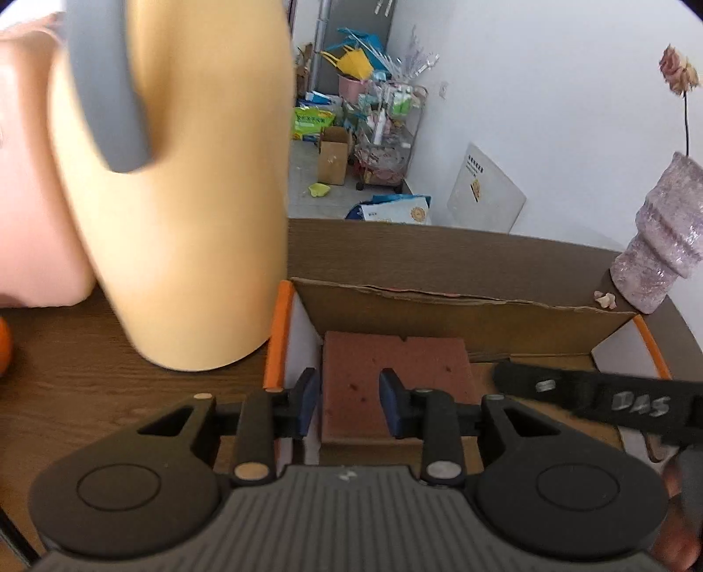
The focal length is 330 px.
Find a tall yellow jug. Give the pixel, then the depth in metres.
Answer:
(184, 219), 0.131 metres

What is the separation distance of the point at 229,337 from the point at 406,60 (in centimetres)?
222.7

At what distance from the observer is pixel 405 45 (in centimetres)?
174.3

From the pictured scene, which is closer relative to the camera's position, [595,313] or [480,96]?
[595,313]

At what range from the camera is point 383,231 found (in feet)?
1.168

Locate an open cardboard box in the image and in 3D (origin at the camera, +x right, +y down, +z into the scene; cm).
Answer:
(462, 317), at (8.0, 1.7, 22.6)

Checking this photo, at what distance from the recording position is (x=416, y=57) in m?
1.606

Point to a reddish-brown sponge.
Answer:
(395, 365)

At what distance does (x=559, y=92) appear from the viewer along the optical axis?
2.277 feet

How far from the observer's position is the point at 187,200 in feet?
0.412

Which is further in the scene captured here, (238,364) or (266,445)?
(238,364)

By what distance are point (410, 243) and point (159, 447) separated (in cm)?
32.4

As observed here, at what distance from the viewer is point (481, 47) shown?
1012 mm

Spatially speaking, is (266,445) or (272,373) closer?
(266,445)

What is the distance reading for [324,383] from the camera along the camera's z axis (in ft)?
0.640

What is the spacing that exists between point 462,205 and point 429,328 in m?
1.187

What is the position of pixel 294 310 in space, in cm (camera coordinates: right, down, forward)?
(-3.3, 1.0, 19.1)

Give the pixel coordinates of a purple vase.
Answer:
[659,263]

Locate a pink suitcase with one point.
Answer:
(31, 198)

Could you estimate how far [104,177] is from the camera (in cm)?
10.7

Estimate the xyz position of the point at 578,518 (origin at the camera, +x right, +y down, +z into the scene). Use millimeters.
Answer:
(39, 38, 36)

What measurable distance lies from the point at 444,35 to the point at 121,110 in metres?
1.844
